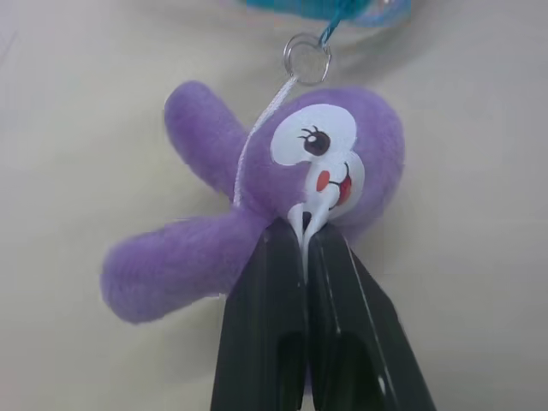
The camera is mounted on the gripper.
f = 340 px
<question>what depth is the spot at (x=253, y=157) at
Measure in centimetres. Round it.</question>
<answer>approx. 11 centimetres</answer>
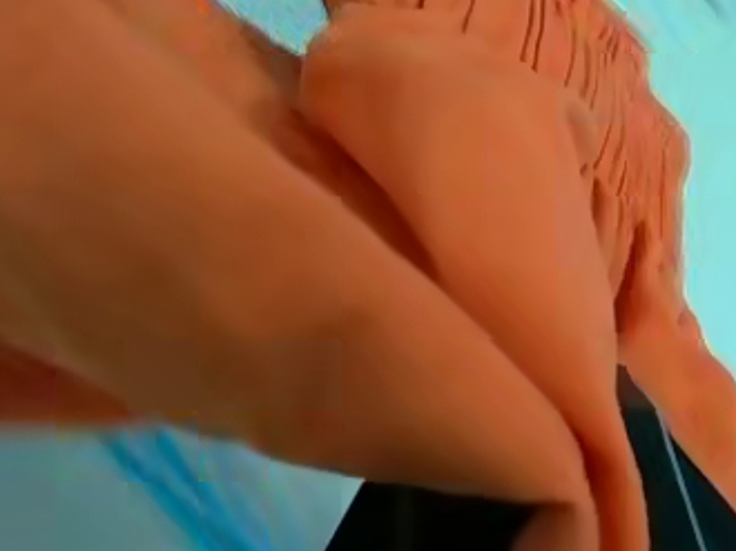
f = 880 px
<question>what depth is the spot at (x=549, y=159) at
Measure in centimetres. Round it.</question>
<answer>approx. 7 centimetres</answer>
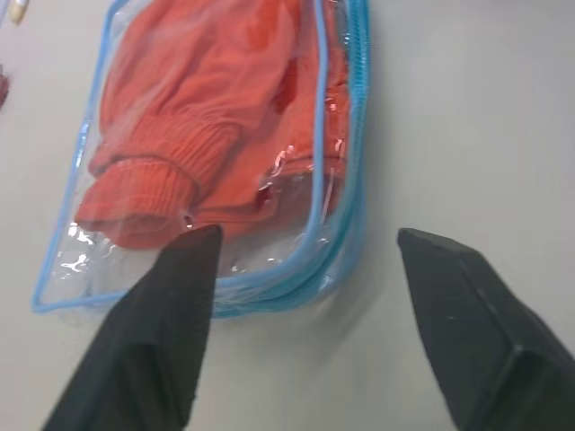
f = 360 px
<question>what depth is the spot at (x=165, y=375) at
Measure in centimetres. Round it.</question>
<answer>approx. 6 centimetres</answer>
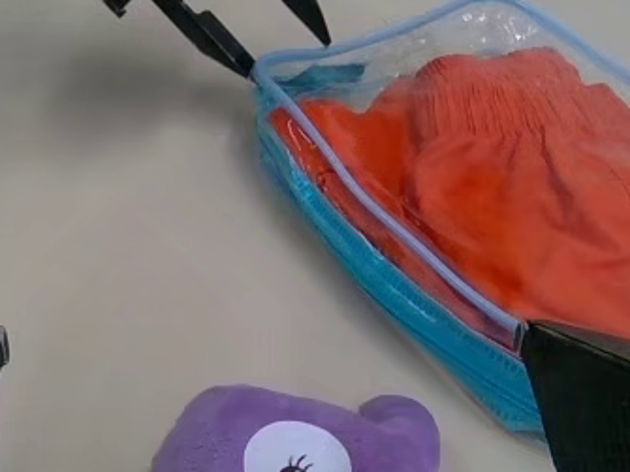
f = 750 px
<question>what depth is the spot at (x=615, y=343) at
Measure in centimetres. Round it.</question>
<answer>approx. 9 centimetres</answer>
